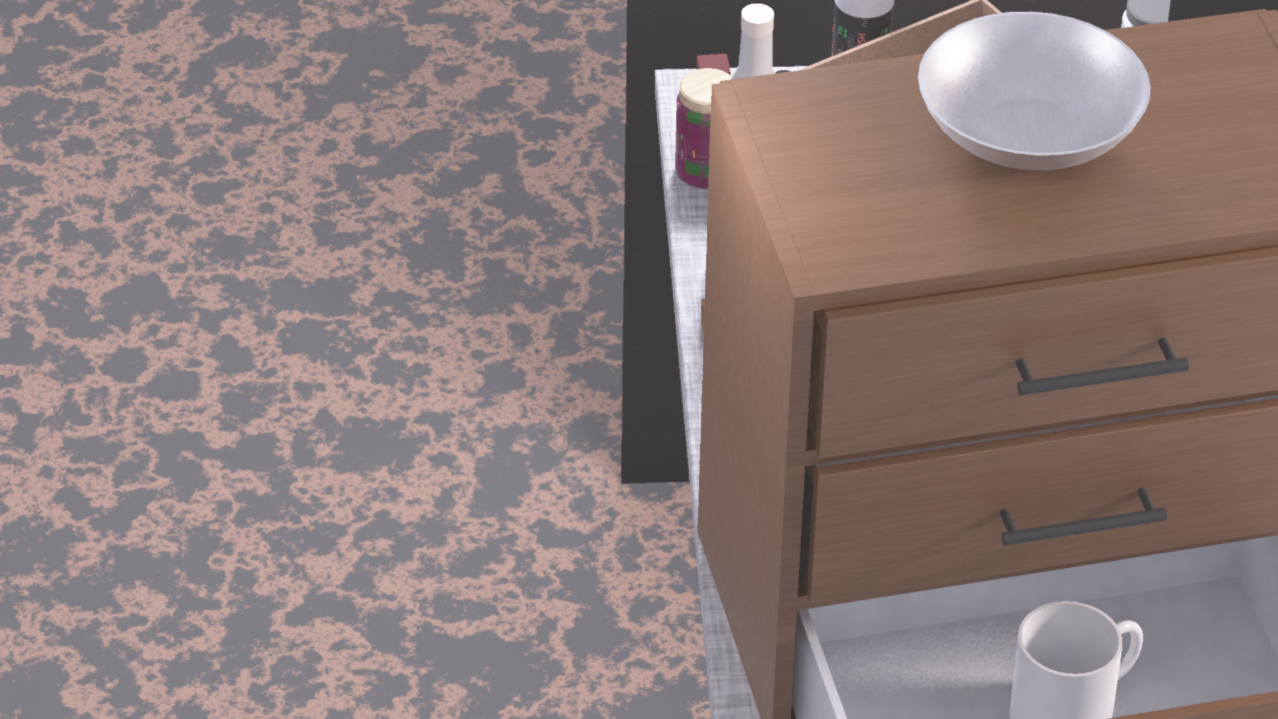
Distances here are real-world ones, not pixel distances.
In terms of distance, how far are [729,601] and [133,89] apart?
7.528 ft

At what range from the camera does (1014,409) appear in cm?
310.5

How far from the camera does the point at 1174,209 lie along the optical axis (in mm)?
3070

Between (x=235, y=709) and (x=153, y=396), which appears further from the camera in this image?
(x=153, y=396)

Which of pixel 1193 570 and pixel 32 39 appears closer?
pixel 1193 570

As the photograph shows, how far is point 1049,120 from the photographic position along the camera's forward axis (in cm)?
314.5

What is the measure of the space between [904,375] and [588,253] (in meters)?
2.210

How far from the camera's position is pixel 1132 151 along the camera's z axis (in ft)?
10.248

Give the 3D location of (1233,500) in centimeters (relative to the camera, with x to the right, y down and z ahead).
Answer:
(49.8, 11.8, 323.7)

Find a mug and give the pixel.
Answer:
(1069, 662)

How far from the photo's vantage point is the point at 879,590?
126.47 inches

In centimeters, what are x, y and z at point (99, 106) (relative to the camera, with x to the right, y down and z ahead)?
(-76.3, -35.8, 546.1)

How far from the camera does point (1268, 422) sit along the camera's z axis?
3183mm

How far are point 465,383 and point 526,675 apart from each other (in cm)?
52.6

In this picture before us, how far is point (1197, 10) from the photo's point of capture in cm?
383.1

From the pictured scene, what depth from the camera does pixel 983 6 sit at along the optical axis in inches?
154.82

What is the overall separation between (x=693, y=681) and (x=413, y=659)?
0.340m
